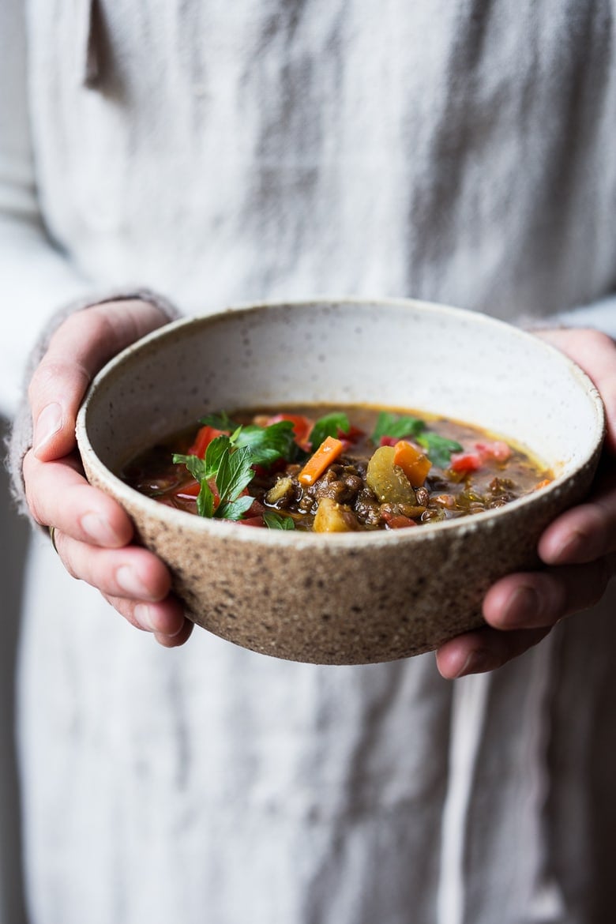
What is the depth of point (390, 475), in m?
0.678
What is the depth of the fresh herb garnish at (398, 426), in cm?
73.7
